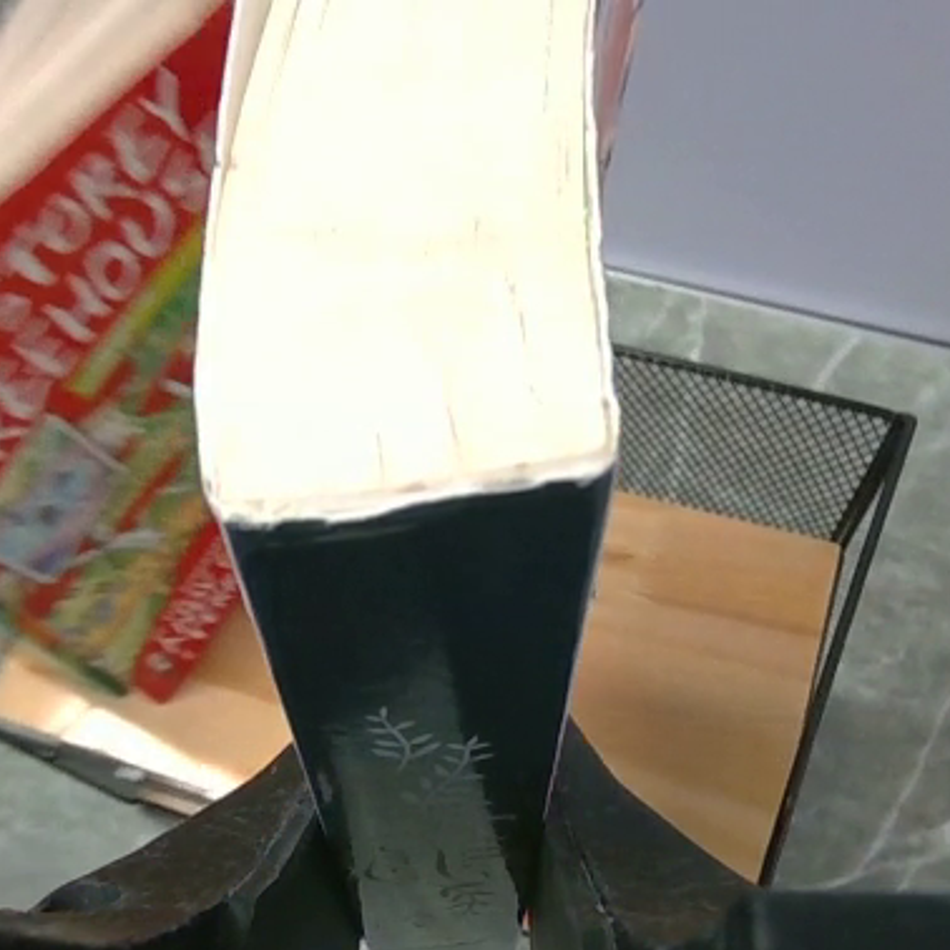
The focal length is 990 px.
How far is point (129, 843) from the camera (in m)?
0.51
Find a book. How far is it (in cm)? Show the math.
Position in the image: (403, 302)
Edges: (214, 510), (600, 528)
Size in the image = sqrt((600 - 214)^2 + (528 - 510)^2) = 386 px
True size ≈ 2.3 cm
Depth = focal length * true size / size in the image = 990 * 2.3 / 386 = 5.9 cm
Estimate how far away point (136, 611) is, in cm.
31.1
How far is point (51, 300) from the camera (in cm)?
21.8
